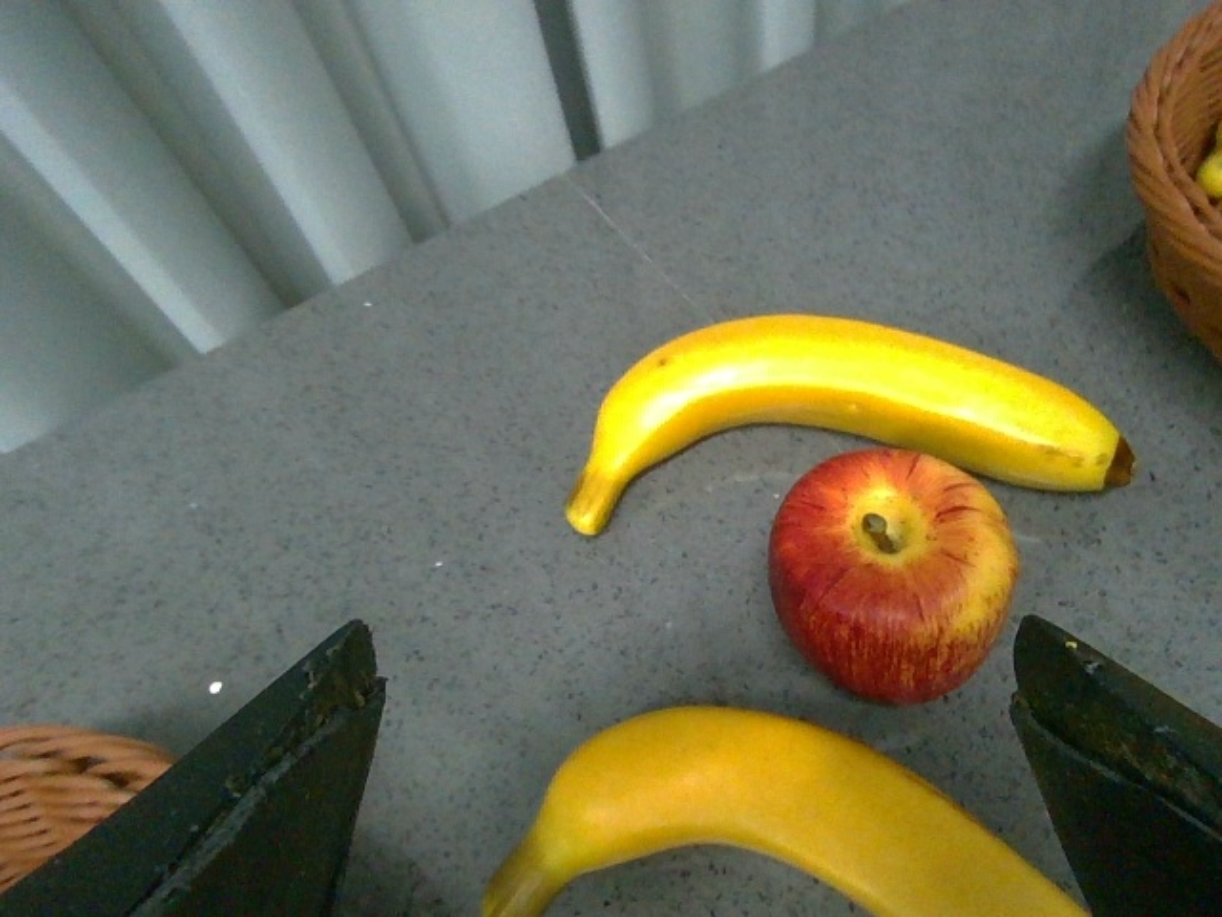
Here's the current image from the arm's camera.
Measured from the camera, what are the coordinates of the small apple along x right, y forward, z up? Please use cm.
(7.8, 20.9, -2.3)

Find the banana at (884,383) in the camera frame (x right, y forward, z up) and report its coordinates in cm.
(9.7, 26.8, 3.0)

